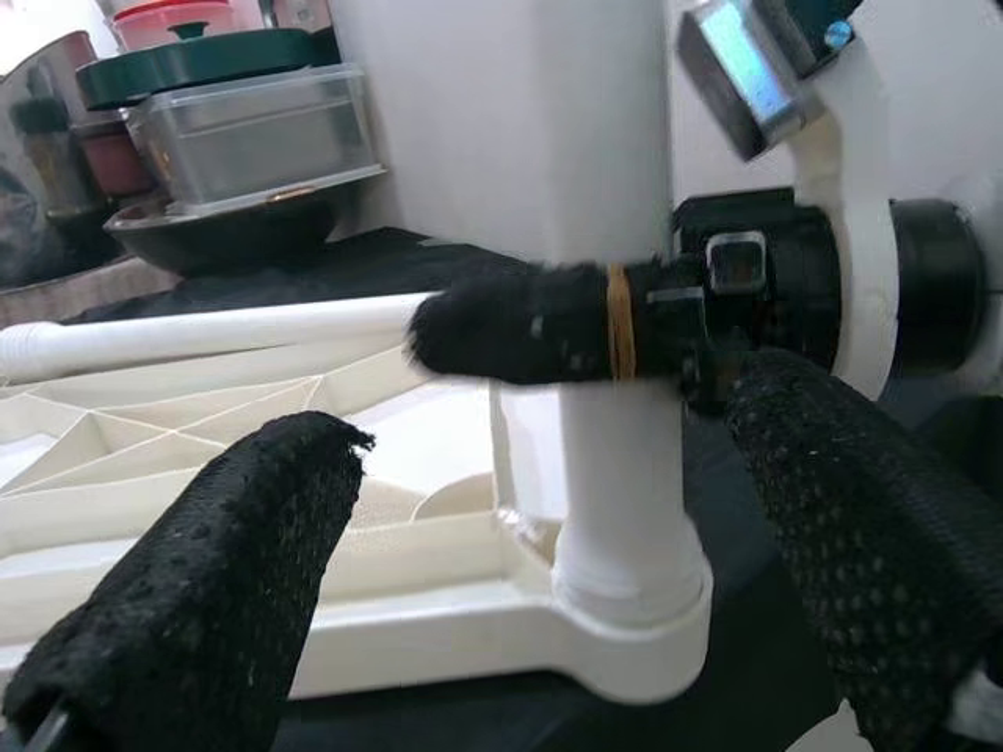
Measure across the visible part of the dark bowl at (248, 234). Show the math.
Real span ≈ 24.9 cm
Edges: (120, 241), (331, 231)
Span in pixels = √((331 - 120)² + (241 - 231)²) = 211 px
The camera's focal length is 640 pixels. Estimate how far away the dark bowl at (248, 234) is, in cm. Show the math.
Distance = focal length × real span / span in pixels = 640 × 24.9 / 211 = 75.5 cm
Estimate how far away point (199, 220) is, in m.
0.726
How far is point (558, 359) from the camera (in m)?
0.141
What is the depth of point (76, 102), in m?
0.832
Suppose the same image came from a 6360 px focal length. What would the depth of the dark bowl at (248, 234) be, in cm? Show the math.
Distance = focal length × real span / span in pixels = 6360 × 24.9 / 211 = 750.5 cm
